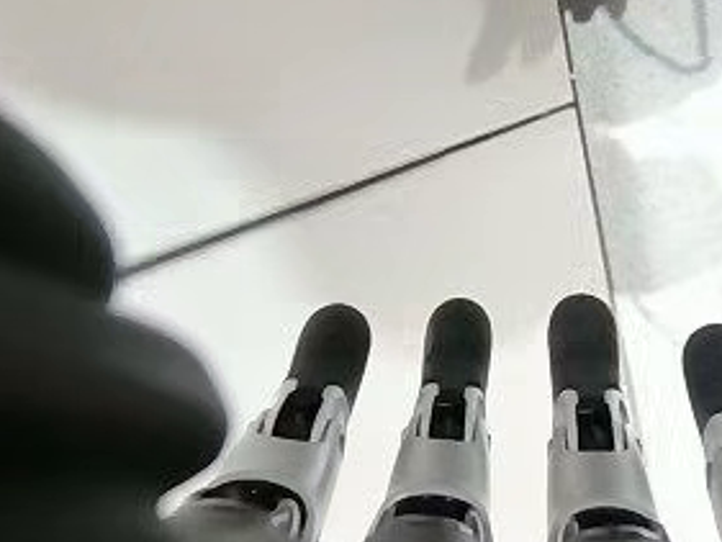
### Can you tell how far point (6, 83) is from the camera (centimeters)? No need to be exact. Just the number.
20

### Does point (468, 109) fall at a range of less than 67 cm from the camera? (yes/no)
yes

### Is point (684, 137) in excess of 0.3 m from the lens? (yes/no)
yes

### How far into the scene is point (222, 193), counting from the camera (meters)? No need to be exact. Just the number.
0.25

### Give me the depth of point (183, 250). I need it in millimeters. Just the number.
236

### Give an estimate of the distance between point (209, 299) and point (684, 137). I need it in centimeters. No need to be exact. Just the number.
47

